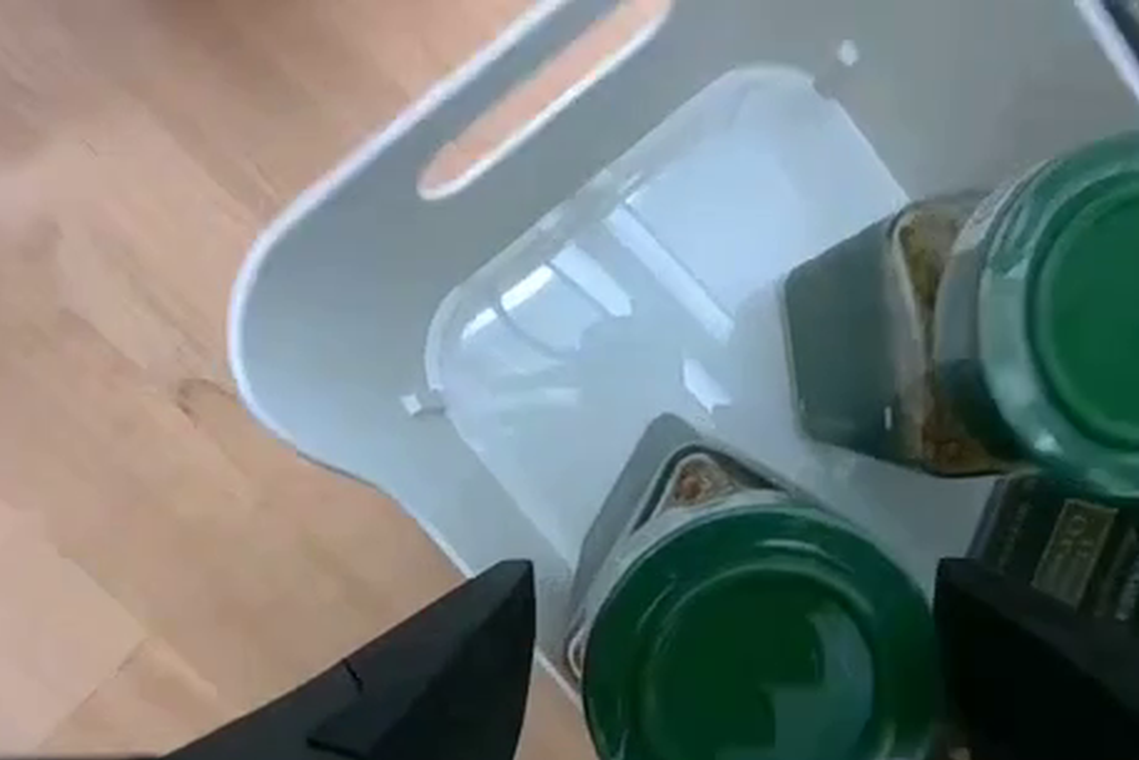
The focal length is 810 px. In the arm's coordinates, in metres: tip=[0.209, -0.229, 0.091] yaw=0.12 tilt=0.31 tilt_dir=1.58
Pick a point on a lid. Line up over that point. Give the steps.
Lid: pixel (763, 659)
Where the gripper would land: (738, 589)
Error right in the image ≈ 0.001 m
Error up in the image ≈ -0.006 m
Image right, in the arm's axes = (cos(yaw), sin(yaw)) = (cos(0.12), sin(0.12)) = (0.993, 0.120)
Image up, in the arm's axes = (-sin(yaw), cos(yaw)) = (-0.120, 0.993)
Move = error right · image right + error up · image up = 0.001 · (0.993, 0.120) + (-0.006) · (-0.120, 0.993) = (0.002, -0.006) m
Target = tip + move = (0.209, -0.229) + (0.002, -0.006) = (0.211, -0.235) m
Length of the move = √(0.002² + (-0.006)²) = 0.006 m
Lined up to begin with (within 0.02 m)? 0.006 < 0.02, so yes
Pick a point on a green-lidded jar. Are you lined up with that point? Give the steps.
Green-lidded jar: pixel (1067, 325)
Where the gripper would land: (738, 589)
Error right in the image ≈ 0.035 m
Error up in the image ≈ 0.034 m
Image right, in the arm's axes = (cos(yaw), sin(yaw)) = (cos(0.12), sin(0.12)) = (0.993, 0.120)
Image up, in the arm's axes = (-sin(yaw), cos(yaw)) = (-0.120, 0.993)
Move = error right · image right + error up · image up = 0.035 · (0.993, 0.120) + 0.034 · (-0.120, 0.993) = (0.031, 0.038) m
Target = tip + move = (0.209, -0.229) + (0.031, 0.038) = (0.240, -0.191) m
Length of the move = √(0.031² + 0.038²) = 0.049 m
Lined up (within 0.02 m)? 0.049 ≥ 0.02, so no
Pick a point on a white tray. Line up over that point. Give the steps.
White tray: pixel (474, 327)
Where the gripper would land: (738, 589)
Error right in the image ≈ -0.053 m
Error up in the image ≈ 0.044 m
Image right, in the arm's axes = (cos(yaw), sin(yaw)) = (cos(0.12), sin(0.12)) = (0.993, 0.120)
Image up, in the arm's axes = (-sin(yaw), cos(yaw)) = (-0.120, 0.993)
Move = error right · image right + error up · image up = -0.053 · (0.993, 0.120) + 0.044 · (-0.120, 0.993) = (-0.058, 0.037) m
Target = tip + move = (0.209, -0.229) + (-0.058, 0.037) = (0.151, -0.192) m
Length of the move = √((-0.058)² + 0.037²) = 0.069 m
Lined up to begin with (within 0.02 m)? 0.069 ≥ 0.02, so no
